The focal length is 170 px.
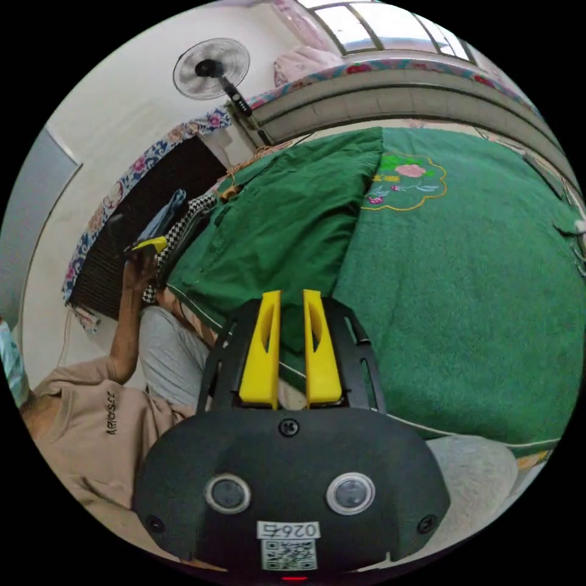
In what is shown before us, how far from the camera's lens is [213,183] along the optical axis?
1054 mm

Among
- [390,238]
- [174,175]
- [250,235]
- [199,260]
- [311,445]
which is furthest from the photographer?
[174,175]

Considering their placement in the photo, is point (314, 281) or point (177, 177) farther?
point (177, 177)

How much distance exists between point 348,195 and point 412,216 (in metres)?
0.124

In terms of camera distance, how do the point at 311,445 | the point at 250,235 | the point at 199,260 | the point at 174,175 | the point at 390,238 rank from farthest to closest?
the point at 174,175
the point at 199,260
the point at 250,235
the point at 390,238
the point at 311,445

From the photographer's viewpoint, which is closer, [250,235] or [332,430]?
[332,430]

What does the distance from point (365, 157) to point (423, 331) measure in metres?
0.434

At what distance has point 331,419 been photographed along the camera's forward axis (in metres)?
0.046

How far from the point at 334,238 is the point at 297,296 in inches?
4.43

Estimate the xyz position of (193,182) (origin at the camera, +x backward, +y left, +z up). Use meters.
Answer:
(-0.943, 0.732, 0.811)

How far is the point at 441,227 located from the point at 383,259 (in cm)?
11.6

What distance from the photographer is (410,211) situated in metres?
0.234

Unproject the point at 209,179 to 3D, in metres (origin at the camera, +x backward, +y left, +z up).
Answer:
(-1.020, 0.649, 0.879)

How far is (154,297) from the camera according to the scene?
0.555 m

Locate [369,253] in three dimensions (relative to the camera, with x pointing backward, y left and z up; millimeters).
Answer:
(-243, -111, 65)

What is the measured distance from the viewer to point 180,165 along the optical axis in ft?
2.684

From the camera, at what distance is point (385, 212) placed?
0.255 m

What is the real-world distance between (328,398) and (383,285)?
0.647ft

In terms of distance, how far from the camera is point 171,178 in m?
0.814

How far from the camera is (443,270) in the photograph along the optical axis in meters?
0.176

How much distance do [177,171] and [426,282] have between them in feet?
4.708

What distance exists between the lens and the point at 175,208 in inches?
20.66
